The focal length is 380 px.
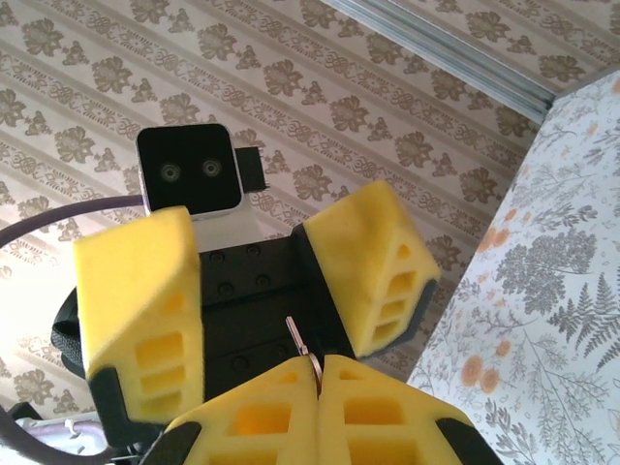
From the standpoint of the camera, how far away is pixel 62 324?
0.20 metres

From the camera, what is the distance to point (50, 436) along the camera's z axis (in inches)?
11.89

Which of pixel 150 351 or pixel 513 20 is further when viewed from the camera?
pixel 513 20

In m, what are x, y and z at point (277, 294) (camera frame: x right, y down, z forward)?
(-0.015, 0.027, 0.160)

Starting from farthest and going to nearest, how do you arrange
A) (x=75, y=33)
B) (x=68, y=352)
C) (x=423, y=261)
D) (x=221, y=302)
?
(x=75, y=33), (x=68, y=352), (x=221, y=302), (x=423, y=261)

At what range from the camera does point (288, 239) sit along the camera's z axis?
17.2cm

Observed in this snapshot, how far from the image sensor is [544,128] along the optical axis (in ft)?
1.95

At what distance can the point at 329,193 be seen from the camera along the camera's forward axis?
69.0 centimetres

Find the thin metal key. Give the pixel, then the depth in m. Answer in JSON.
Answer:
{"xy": [298, 338], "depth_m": 0.147}

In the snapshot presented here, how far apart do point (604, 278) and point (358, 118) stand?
46.2 cm

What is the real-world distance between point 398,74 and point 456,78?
10.8cm

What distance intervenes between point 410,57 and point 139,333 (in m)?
0.73

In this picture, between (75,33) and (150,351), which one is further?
(75,33)

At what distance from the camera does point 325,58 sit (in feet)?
2.24

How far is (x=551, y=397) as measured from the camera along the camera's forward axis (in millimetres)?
333

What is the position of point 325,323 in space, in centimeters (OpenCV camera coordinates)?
(0.5, 3.7, 15.5)

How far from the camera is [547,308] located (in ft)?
1.29

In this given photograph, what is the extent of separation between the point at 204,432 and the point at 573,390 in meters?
0.36
